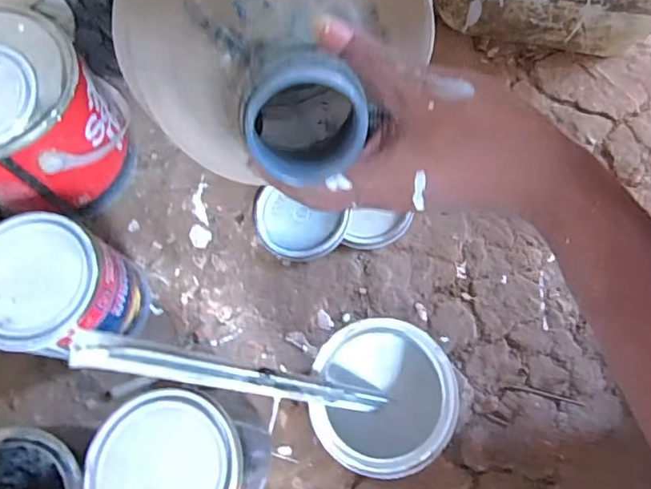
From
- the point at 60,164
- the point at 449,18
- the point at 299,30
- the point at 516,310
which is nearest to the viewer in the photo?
the point at 299,30

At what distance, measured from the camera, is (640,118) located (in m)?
0.594

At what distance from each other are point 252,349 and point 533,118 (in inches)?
15.43

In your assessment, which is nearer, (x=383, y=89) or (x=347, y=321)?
(x=383, y=89)

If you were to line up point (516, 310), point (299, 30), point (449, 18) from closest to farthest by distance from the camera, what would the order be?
point (299, 30) < point (516, 310) < point (449, 18)

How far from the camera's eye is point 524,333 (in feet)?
1.751

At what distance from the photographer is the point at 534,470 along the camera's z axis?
1.655 ft

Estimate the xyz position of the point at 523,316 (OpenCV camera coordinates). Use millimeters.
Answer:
(197, 70, 536)

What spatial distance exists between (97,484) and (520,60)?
1.985 ft

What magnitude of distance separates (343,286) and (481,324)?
14.4 centimetres

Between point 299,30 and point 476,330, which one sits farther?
point 476,330

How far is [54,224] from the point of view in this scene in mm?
456

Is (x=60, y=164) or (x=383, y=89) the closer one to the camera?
(x=383, y=89)

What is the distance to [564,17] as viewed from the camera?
1.803ft

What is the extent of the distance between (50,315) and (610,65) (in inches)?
25.28

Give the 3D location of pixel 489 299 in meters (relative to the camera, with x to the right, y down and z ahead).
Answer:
(0.166, 0.055, 0.546)

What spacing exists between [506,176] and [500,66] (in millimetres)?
476

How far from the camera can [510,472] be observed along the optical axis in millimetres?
506

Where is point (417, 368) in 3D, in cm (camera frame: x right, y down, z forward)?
(7.6, 10.1, 45.0)

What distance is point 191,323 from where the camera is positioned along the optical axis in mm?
557

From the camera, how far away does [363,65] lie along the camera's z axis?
0.244m

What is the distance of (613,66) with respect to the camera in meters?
0.619

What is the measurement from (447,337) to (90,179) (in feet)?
1.291
